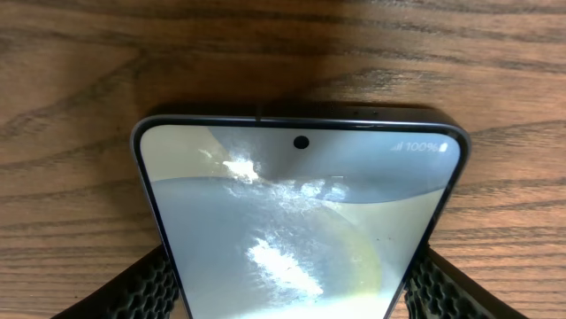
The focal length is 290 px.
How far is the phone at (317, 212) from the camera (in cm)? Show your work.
Real size ≈ 7.4 cm
Edges: (154, 212), (439, 212)
Apparent size = 439 − 154 = 285 px
Distance = focal length × real size ÷ apparent size = 290 × 7.4 ÷ 285 = 7.5 cm
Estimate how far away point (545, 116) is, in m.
0.07
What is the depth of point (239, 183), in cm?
6.8
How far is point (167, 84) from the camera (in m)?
0.07
